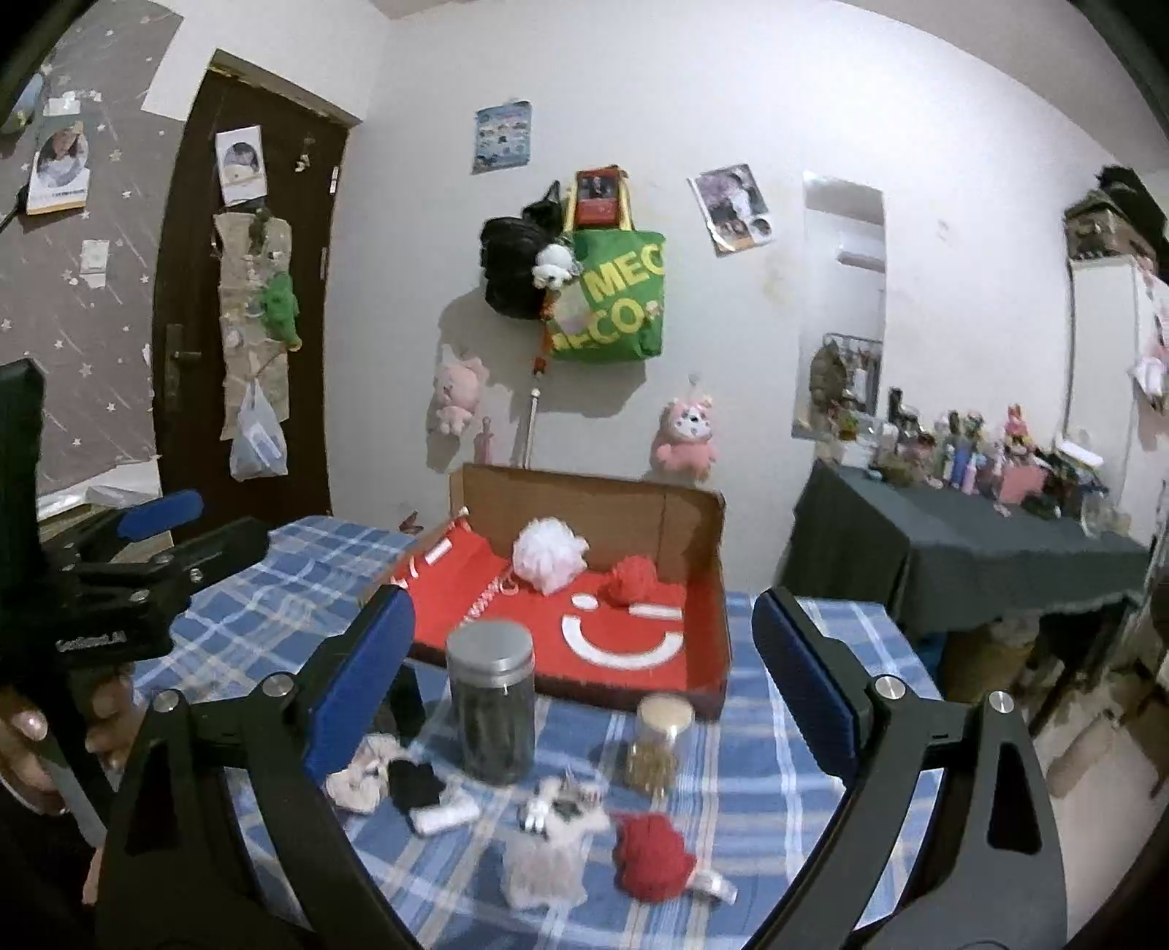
1. Is the red knit ball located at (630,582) more than 3 centimeters wide from edge to edge? True or false?
True
2. The spot occupied by the red knit ball located at (630,582) is where the cardboard box located at (671,525) needs to end up; what move in the camera's left/right, up/down and forward/back directions gets it there?
5.9 centimeters to the left, 6.0 centimeters down, 5.6 centimeters back
